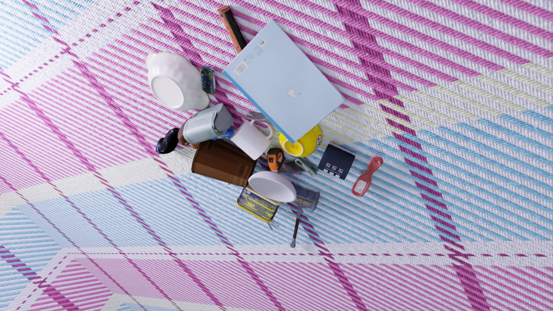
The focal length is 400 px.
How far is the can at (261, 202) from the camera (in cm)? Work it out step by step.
Opposite edges: (240, 193), (276, 213)
Real span ≈ 13.2 cm
Apparent span = sqrt((276 - 240)^2 + (213 - 193)^2) = 41 px
Depth = focal length * real span / apparent span = 400 * 13.2 / 41 = 128.8 cm
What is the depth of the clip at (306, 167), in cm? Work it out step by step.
Opposite edges: (297, 157), (316, 174)
Real span ≈ 7.3 cm
Apparent span = sqrt((316 - 297)^2 + (174 - 157)^2) = 25 px
Depth = focal length * real span / apparent span = 400 * 7.3 / 25 = 116.8 cm
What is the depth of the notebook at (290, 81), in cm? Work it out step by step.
Opposite edges: (246, 45), (320, 120)
Real span ≈ 25.4 cm
Apparent span = sqrt((320 - 246)^2 + (120 - 45)^2) = 105 px
Depth = focal length * real span / apparent span = 400 * 25.4 / 105 = 96.8 cm
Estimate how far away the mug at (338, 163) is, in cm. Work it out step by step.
Opposite edges: (322, 154), (351, 167)
Real span ≈ 8.3 cm
Apparent span = sqrt((351 - 322)^2 + (167 - 154)^2) = 32 px
Depth = focal length * real span / apparent span = 400 * 8.3 / 32 = 103.8 cm
